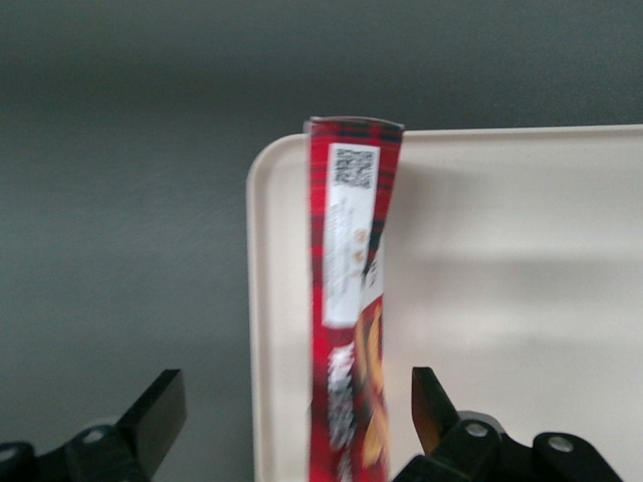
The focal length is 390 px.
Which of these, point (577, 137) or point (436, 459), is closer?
point (436, 459)

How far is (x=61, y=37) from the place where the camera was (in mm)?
272

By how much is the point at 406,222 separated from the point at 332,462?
0.507 ft

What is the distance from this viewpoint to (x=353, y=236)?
0.16 metres

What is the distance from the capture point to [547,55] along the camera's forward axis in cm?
24.7

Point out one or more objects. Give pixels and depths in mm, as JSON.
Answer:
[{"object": "red cookie box", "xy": [347, 332], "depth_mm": 156}]

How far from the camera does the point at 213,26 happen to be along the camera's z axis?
0.26 metres

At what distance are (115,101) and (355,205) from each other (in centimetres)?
21.4

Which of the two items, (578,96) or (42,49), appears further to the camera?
(42,49)

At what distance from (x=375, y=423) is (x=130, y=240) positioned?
21.0 centimetres

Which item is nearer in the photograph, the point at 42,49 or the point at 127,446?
the point at 127,446

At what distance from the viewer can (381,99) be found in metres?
0.26

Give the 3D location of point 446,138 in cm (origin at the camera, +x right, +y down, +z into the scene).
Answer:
(7.9, -7.0, 25.2)

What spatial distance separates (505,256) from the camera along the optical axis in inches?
10.06

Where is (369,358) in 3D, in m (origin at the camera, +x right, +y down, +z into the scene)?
(0.019, 0.049, 0.169)

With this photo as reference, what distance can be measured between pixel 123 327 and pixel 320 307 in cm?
19.3

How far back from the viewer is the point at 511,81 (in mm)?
250

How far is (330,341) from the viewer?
0.512ft
